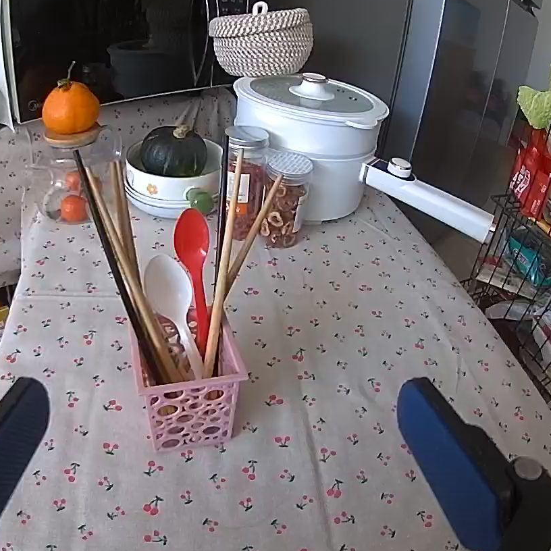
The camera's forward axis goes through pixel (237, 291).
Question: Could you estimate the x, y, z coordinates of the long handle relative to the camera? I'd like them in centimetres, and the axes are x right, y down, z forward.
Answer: (29.1, -8.2, 50.3)

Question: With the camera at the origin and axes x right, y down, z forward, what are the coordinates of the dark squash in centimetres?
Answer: (-6.7, -12.9, 56.5)

